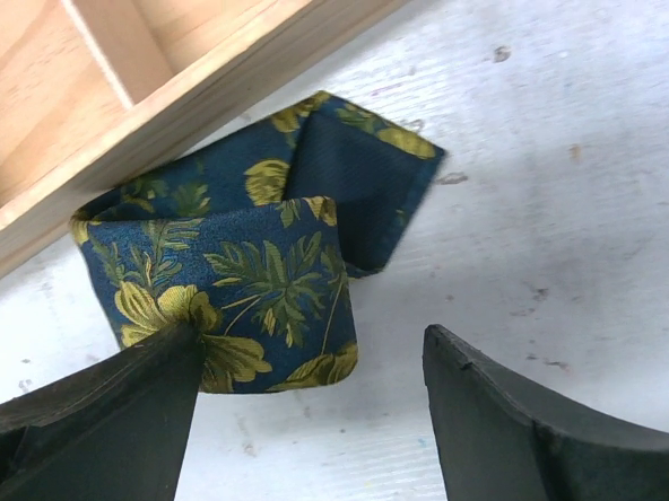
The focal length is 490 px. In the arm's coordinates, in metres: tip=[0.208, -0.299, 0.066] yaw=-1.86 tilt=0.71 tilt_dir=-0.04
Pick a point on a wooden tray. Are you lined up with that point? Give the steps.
Wooden tray: pixel (26, 98)
Spot straight below the gripper: (308, 332)
Error right in the image: about -0.137 m
Error up in the image: about 0.079 m
Image right, in the arm's axes = (cos(yaw), sin(yaw)) = (cos(-1.86), sin(-1.86)) = (-0.285, -0.958)
Image up, in the arm's axes = (-sin(yaw), cos(yaw)) = (0.958, -0.285)
Move = error right * image right + error up * image up = -0.137 * (-0.285, -0.958) + 0.079 * (0.958, -0.285) = (0.115, 0.109) m
Goal = tip + move = (0.208, -0.299) + (0.115, 0.109) = (0.323, -0.190) m
Length of the move = sqrt(0.115^2 + 0.109^2) = 0.158 m
Lined up (within 0.02 m)? 0.158 >= 0.02, so no
